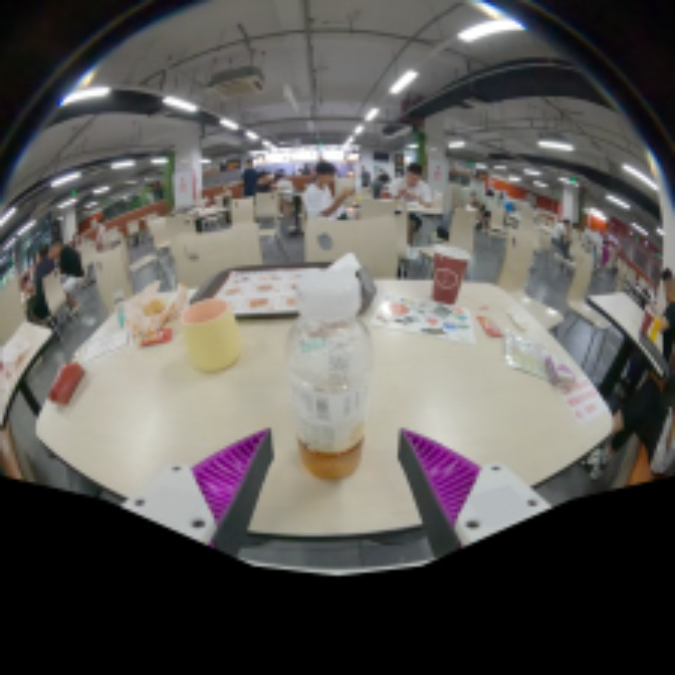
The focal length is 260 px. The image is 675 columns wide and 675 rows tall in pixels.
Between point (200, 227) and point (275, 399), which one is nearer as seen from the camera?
point (275, 399)

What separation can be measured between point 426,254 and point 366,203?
2.146 feet

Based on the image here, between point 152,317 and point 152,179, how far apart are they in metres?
8.08

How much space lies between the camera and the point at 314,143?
6.11m

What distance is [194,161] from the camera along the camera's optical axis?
5.07m

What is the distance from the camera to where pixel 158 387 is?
35.0 cm

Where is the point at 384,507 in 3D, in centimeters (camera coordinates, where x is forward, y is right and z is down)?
(21.9, 4.6, 17.0)

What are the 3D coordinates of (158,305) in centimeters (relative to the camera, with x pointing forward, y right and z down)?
(51.3, -42.4, -7.3)

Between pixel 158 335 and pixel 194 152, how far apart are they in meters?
7.55

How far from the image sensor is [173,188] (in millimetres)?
5243

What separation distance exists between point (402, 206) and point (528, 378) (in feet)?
5.49

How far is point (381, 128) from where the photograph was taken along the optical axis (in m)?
5.81

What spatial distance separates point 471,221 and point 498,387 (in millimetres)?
1979

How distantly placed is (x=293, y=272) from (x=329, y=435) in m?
0.59

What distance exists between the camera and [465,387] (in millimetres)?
358

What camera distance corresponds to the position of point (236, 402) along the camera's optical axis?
338 millimetres

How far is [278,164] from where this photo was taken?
6.29 meters

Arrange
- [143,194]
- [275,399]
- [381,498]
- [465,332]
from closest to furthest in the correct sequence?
[381,498] < [275,399] < [465,332] < [143,194]

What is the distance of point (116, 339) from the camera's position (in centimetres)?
45.9

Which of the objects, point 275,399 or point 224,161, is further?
point 224,161

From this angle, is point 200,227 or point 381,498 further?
point 200,227

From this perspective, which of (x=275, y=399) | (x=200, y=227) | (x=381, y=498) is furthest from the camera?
(x=200, y=227)

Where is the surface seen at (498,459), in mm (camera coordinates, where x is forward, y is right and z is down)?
(249, 196, 149)
